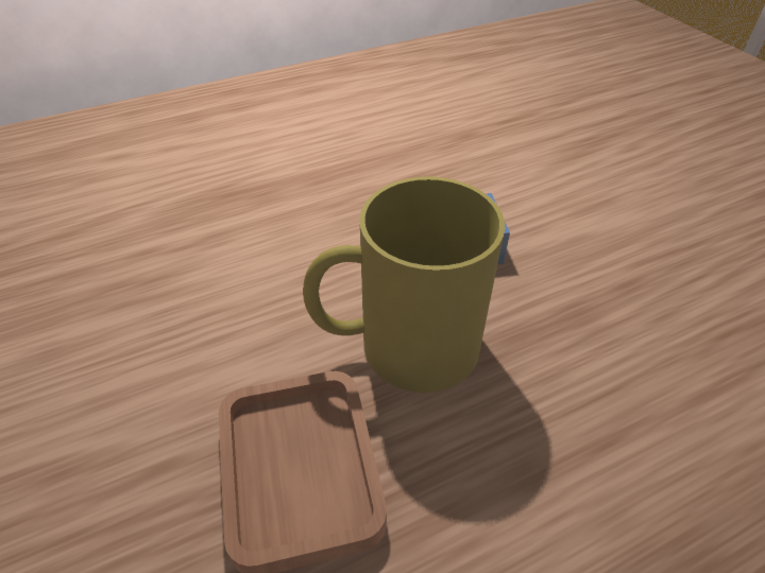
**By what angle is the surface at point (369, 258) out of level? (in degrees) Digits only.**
90

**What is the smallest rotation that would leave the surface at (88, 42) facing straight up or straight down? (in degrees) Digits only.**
90

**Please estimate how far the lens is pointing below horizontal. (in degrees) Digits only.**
46

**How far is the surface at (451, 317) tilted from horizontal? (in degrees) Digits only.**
90

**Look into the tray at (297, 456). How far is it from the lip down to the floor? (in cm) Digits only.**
1.0

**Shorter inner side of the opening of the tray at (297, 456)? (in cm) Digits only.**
7.2

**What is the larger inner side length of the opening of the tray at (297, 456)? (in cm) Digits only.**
9.5

